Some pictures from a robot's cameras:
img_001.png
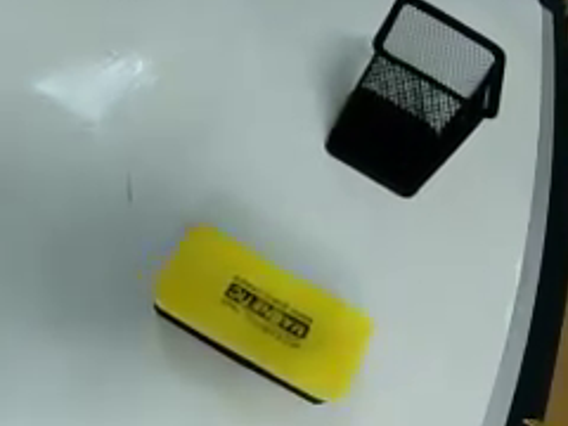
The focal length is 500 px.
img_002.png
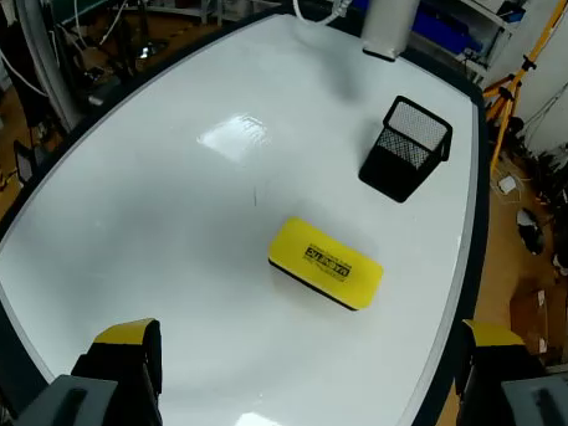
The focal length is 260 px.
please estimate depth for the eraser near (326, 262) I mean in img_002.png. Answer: Seen from the camera, the eraser near (326, 262) lies at a depth of 24.3cm.
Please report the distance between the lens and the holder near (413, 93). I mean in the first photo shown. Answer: The distance between the lens and the holder near (413, 93) is 25.8cm.
